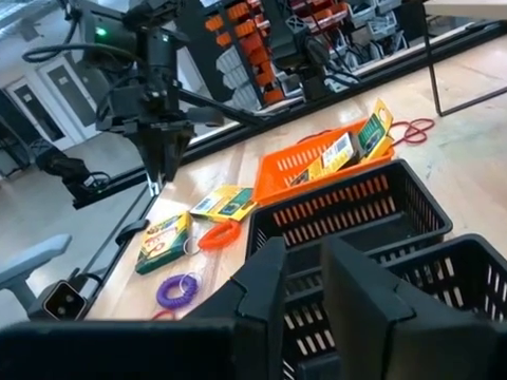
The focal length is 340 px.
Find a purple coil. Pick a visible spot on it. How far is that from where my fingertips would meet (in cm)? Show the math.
Where the fingertips would meet: pixel (299, 252), depth ≈ 10.9 cm
Purple coil: pixel (181, 301), depth ≈ 36.1 cm
Forward = object depth - fingertip depth = 36.1 - 10.9 = 25.2 cm
Right of the fingertips ≈ -10.1 cm
Down from the fingertips ≈ 9.4 cm
Distance = sqrt(forward^2 + right^2 + down^2) = sqrt(25.2^2 + (-10.1)^2 + 9.4^2) = 28.7 cm
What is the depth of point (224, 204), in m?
0.501
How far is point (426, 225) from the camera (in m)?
0.275
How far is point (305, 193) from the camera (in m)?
0.339
